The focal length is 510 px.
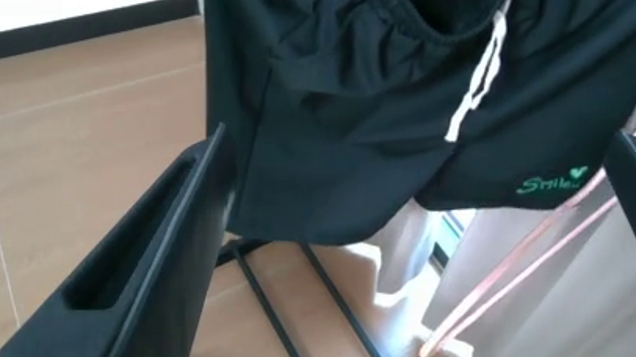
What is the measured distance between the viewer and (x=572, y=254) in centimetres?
65.4

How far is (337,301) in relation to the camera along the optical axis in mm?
1301

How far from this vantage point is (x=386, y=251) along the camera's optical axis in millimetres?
1242

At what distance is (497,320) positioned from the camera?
93.3 cm

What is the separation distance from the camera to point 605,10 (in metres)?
0.421

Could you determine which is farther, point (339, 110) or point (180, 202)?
point (339, 110)

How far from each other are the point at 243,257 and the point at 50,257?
460 mm

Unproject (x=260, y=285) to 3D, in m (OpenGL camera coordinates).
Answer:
(-0.139, -0.272, -1.320)

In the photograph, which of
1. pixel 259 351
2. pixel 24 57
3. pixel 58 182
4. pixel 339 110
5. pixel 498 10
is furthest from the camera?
pixel 24 57

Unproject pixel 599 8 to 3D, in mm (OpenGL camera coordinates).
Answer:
(251, 152, -419)

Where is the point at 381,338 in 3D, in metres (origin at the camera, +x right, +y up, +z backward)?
(0.161, -0.399, -1.254)

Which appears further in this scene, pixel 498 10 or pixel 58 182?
pixel 58 182

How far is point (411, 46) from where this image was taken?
44.1cm

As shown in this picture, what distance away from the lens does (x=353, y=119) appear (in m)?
0.542

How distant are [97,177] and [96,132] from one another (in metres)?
0.177

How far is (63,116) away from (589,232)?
151.0 centimetres

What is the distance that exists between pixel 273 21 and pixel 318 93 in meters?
0.090

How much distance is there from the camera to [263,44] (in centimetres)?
47.4

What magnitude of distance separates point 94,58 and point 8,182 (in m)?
0.537

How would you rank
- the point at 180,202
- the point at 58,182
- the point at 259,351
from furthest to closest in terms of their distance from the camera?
the point at 58,182
the point at 259,351
the point at 180,202

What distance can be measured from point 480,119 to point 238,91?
261 mm

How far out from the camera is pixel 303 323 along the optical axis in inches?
49.82

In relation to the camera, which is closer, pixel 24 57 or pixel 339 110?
pixel 339 110
